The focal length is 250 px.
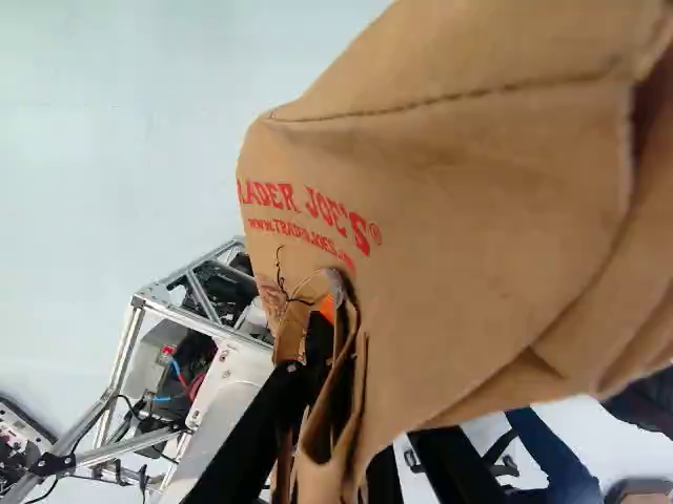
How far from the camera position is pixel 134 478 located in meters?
0.63

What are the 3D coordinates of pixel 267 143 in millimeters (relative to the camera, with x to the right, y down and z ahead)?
(-53, -80, 167)

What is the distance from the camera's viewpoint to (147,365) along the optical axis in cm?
58.1

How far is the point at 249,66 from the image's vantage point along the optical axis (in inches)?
32.20

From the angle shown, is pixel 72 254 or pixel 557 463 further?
pixel 72 254

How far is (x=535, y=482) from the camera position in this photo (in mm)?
1484

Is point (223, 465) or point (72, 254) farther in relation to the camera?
point (72, 254)

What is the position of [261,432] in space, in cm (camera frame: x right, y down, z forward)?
(-3.3, 6.5, 9.6)

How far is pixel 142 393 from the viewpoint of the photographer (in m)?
0.61

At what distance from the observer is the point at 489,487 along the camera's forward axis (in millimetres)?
78

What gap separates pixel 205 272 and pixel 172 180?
20.00 inches

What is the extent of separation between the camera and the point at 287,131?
145mm

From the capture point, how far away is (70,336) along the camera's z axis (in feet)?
3.61

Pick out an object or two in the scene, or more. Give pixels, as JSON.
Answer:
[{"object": "brown paper bag", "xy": [452, 232]}]

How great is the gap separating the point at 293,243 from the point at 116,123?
1.12 m

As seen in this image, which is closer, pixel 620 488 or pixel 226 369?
pixel 226 369

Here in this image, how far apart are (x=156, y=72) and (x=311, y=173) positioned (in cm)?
108.2

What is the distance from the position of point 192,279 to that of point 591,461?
2.48 m
